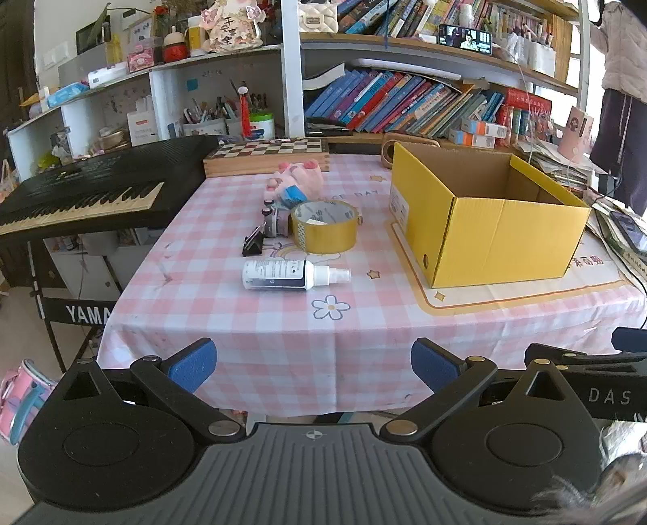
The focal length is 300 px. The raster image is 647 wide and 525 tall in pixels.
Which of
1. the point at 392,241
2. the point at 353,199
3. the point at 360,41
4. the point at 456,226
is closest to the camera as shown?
the point at 456,226

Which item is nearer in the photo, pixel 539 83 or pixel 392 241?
pixel 392 241

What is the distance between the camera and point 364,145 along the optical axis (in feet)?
2.62

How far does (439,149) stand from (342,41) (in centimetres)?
45.6

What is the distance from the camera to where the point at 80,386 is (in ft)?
0.21

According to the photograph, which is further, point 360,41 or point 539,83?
point 539,83

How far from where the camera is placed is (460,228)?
0.963 ft

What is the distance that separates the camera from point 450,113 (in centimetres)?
78.1

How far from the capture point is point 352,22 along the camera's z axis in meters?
0.61

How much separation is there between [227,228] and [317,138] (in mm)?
432

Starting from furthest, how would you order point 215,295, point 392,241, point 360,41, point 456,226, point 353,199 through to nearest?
1. point 360,41
2. point 353,199
3. point 392,241
4. point 215,295
5. point 456,226

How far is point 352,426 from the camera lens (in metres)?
0.06

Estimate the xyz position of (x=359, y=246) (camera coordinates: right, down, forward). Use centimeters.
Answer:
(5.0, -2.2, 41.6)

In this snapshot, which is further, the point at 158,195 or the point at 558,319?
the point at 158,195

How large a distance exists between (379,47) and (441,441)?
902mm

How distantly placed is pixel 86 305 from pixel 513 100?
5.374 ft

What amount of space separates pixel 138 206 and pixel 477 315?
2.012ft

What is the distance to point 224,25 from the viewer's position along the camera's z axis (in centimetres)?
54.3

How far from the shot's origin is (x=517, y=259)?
32.4 centimetres

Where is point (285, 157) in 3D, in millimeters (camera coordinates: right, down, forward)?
(-82, -231, 635)

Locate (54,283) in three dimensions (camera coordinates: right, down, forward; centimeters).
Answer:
(-171.7, 12.2, 135.6)

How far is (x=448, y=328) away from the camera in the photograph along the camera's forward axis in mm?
301

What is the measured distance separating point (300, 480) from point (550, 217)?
0.38 metres
